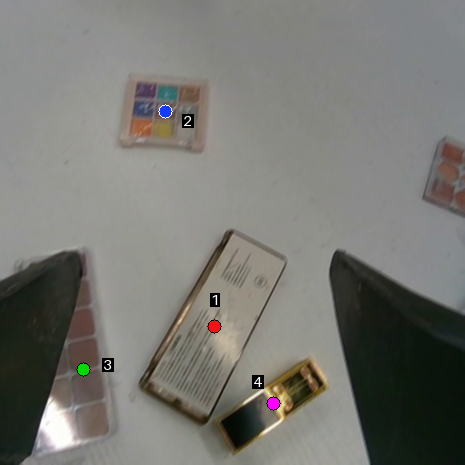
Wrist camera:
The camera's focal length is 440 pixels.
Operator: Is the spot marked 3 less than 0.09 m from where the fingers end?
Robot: nope
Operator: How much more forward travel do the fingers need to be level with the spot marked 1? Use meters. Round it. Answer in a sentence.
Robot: For the fingertips to be even with the spot marked 1, the arm must advance 0.05 m.
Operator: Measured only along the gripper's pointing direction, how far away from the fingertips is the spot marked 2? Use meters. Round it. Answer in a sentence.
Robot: Projected onto the approach axis, the distance from the fingertips to the spot marked 2 comes to 0.23 m.
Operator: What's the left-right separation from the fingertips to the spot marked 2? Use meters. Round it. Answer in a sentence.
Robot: To line the gripper up with the spot marked 2, it needs to move 0.05 m left.
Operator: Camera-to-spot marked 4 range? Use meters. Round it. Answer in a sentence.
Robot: The picture puts the spot marked 4 at a depth of 0.27 m.
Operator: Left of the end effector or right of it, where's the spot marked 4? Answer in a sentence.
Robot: Horizontally, the spot marked 4 is offset from the gripper to the right.
